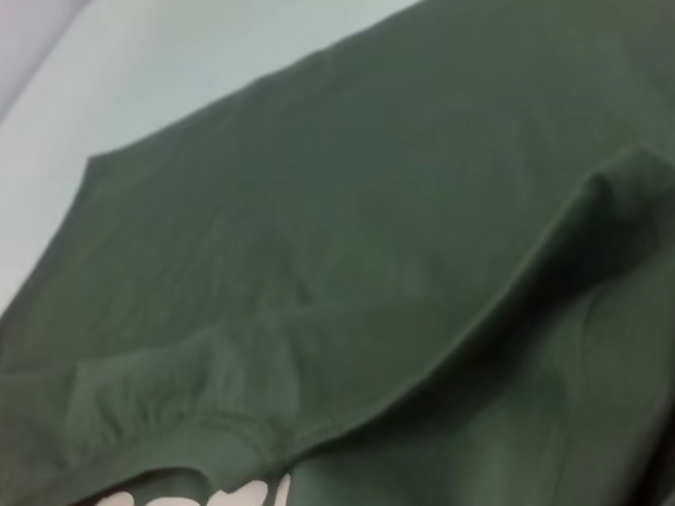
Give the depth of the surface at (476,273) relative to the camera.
34.5 centimetres.
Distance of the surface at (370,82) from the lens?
51.9 centimetres.
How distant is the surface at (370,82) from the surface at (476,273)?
21.3 centimetres.
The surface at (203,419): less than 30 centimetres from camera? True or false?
False.
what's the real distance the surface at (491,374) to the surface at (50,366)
32.5 centimetres.
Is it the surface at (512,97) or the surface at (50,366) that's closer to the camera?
The surface at (512,97).
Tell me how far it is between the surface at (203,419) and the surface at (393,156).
17.2 centimetres.
